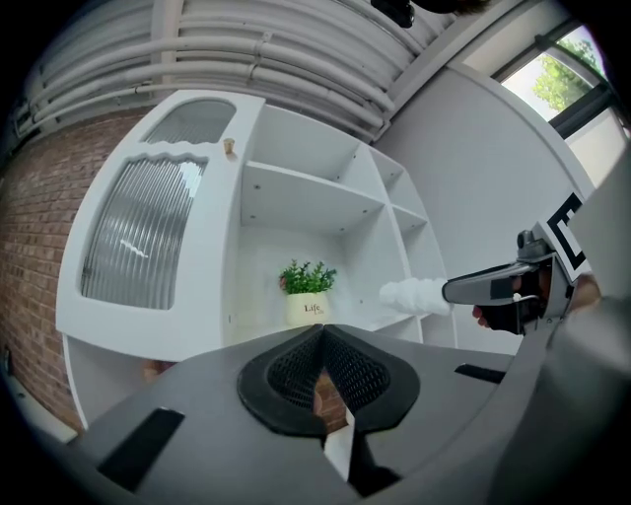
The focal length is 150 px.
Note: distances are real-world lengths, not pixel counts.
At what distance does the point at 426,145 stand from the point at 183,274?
4.539 ft

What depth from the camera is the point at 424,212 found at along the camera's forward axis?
561 millimetres

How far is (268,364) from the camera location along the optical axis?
5.6cm

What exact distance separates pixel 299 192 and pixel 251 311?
0.335 metres

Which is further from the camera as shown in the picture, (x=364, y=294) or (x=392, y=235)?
(x=364, y=294)

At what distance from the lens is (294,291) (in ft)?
1.247

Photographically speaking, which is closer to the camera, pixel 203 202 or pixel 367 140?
pixel 203 202

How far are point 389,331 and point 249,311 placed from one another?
40.5 centimetres

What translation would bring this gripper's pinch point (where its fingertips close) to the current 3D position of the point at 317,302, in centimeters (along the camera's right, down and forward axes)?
(-1.1, 7.7, 25.7)

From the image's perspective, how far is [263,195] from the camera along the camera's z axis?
0.333m

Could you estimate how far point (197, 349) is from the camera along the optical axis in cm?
11.9

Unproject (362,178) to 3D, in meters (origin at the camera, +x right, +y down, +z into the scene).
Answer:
(0.161, -0.273, 0.513)

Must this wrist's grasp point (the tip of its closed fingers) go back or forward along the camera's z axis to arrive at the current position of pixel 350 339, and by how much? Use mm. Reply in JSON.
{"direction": "back", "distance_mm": 28}

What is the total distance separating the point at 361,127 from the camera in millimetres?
973

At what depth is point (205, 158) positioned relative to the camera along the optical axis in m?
0.193

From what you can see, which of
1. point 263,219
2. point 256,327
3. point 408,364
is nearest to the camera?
point 408,364

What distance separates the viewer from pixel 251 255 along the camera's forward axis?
42.4 centimetres

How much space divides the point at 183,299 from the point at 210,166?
20.6 cm

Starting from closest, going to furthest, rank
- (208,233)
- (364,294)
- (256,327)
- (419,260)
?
1. (208,233)
2. (256,327)
3. (364,294)
4. (419,260)

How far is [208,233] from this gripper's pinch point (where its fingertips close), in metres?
0.178

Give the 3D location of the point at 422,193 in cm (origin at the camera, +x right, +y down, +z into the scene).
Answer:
(70.8, -39.4, 86.8)

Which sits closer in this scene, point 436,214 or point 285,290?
point 285,290

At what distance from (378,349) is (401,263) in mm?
348

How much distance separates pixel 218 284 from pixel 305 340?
0.432ft

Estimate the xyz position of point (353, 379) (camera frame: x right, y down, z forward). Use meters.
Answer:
(0.020, 0.075, 0.070)

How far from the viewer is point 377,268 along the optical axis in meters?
0.435

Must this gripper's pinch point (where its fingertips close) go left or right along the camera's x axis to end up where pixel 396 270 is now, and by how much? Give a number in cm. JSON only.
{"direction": "right", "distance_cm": 20.1}
